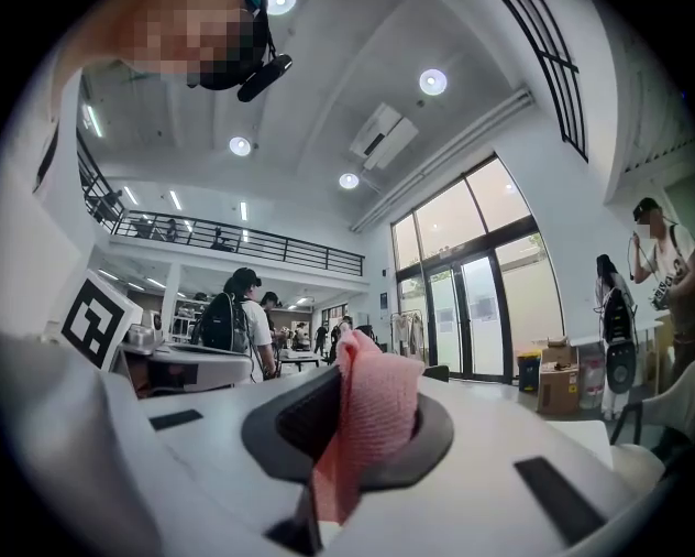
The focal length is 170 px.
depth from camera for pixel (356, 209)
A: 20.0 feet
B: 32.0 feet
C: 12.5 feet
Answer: A
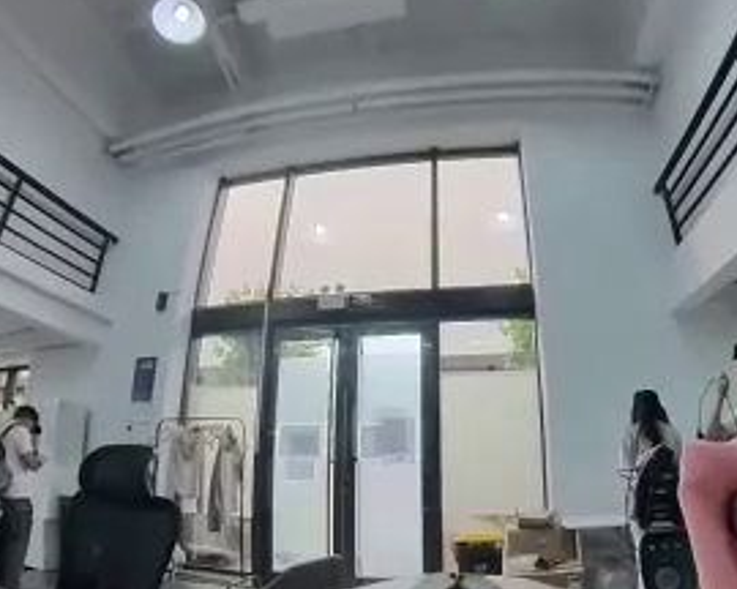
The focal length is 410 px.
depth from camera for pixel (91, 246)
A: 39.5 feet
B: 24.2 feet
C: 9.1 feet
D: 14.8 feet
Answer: D
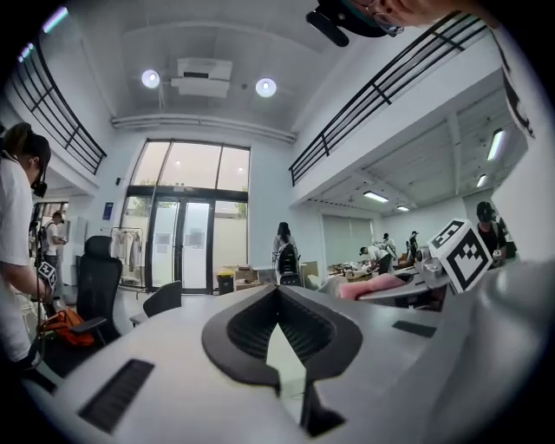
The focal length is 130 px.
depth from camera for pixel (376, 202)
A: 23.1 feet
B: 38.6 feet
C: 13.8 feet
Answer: C
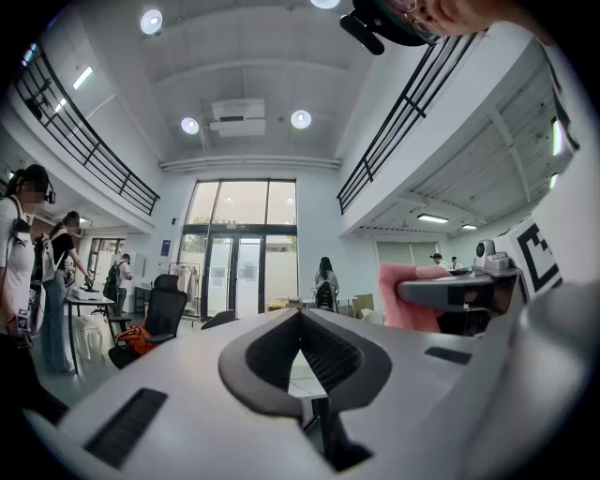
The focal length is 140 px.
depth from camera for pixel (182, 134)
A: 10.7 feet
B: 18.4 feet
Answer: A
